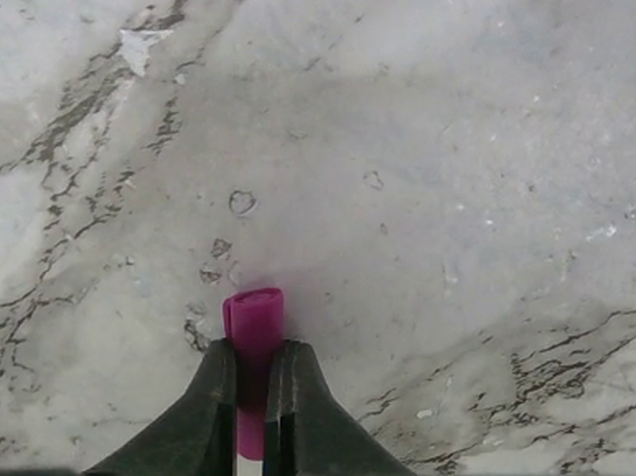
How far off is pixel (569, 270) from whoever took this picture? I need it in centimeters. Use a full sentence.
The distance from the camera to pixel (569, 270) is 14.5 centimeters.
What's the depth to pixel (9, 30)? I need it in centimeters. Use a full sentence.
Seen from the camera, pixel (9, 30) lies at a depth of 12.9 centimeters.
Camera distance of pixel (65, 361)? I need it in centimeters. Use a full sentence.
Relative to the camera, pixel (65, 361) sits at a depth of 15.5 centimeters.
What's the additional depth of pixel (521, 442) compared with pixel (292, 363)? I need it in centimeters. Use a full sentence.
Pixel (521, 442) is more remote from the camera than pixel (292, 363) by 3.7 centimeters.
I'd like the distance from the camera to pixel (416, 387). I need it in centimeters. Use a full sentence.
From the viewpoint of this photo, pixel (416, 387) is 15.6 centimeters away.
Pixel (303, 130) — depth? I need it in centimeters. Use a full sentence.
Pixel (303, 130) sits 13.5 centimeters from the camera.
